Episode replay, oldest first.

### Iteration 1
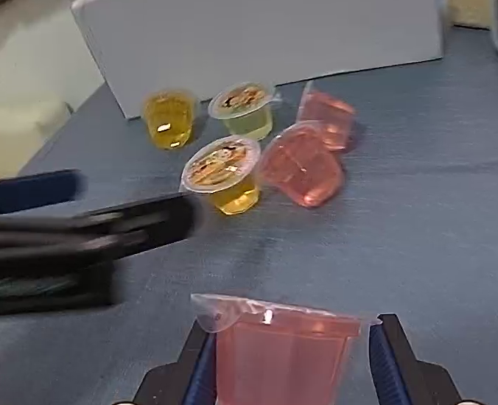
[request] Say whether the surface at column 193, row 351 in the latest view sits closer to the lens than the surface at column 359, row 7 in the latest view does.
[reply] Yes.
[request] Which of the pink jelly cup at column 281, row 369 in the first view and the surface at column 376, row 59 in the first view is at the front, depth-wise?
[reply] The pink jelly cup at column 281, row 369 in the first view.

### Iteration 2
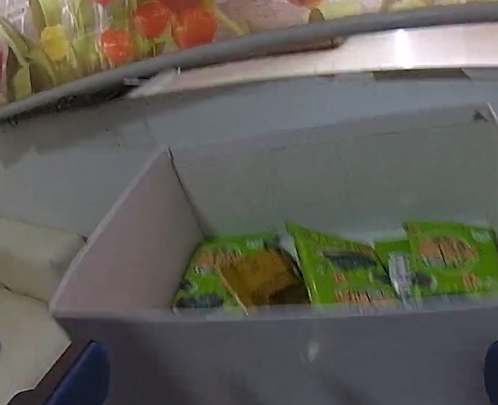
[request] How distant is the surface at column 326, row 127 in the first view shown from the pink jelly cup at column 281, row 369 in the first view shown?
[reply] 7.1 in.
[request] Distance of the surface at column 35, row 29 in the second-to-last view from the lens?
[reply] 31.5 in.

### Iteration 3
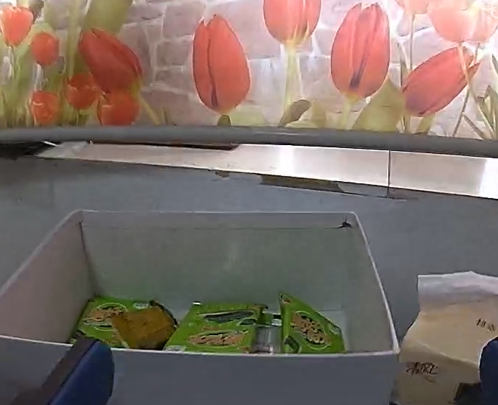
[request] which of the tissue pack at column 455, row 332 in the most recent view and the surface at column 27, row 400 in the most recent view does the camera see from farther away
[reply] The tissue pack at column 455, row 332 in the most recent view.
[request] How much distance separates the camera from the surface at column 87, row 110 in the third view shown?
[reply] 20.0 in.
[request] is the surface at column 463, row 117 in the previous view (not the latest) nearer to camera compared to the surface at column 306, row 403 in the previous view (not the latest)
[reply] No.
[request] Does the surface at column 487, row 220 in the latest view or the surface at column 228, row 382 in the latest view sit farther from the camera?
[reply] The surface at column 487, row 220 in the latest view.
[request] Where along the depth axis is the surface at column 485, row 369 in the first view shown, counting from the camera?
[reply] 6.0 in.
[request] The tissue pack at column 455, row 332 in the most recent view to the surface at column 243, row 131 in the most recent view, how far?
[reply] 11.4 in.
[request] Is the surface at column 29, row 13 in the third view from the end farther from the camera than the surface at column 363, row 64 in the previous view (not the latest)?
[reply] Yes.
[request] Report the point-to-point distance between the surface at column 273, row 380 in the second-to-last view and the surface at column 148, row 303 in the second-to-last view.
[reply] 6.3 in.
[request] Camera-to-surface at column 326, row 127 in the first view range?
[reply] 10.1 in.
